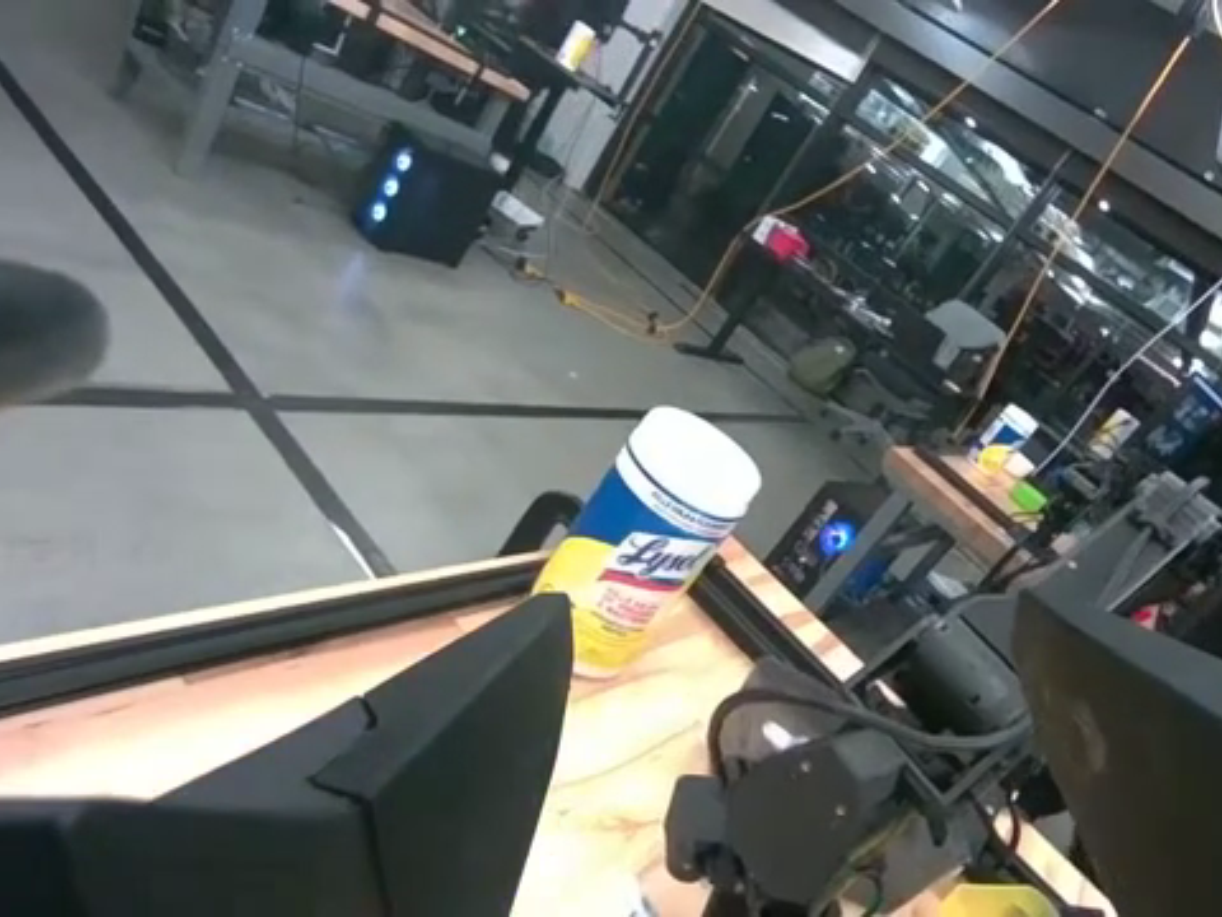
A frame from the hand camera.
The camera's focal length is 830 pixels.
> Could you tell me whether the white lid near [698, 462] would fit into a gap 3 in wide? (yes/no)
No
